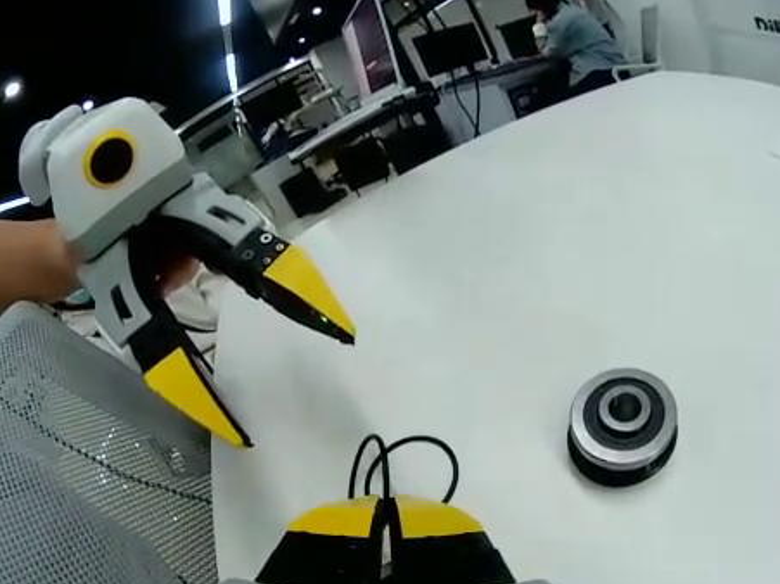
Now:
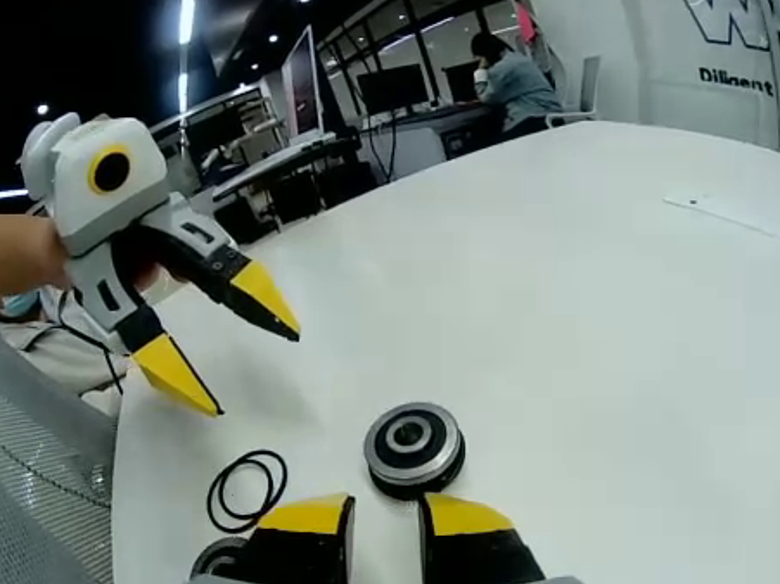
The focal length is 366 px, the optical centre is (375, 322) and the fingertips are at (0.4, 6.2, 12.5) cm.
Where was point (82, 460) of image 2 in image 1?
[160, 444]
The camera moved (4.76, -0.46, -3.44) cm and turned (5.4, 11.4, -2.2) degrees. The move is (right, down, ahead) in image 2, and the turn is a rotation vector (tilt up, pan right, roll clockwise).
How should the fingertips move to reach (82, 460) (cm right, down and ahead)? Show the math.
Same point in image 1: (160, 444)
Lens distortion: too large to triangulate
Estimated depth ≈ 21.1 cm
Right of the camera ≈ -24.1 cm
Down from the camera ≈ 11.3 cm
From the fingertips = (right, down, depth) - fingertips = (-24.1, 11.3, 21.1) - (0.4, 6.2, 12.5) = (-24.5, 5.1, 8.6) cm
Between the fingers? no
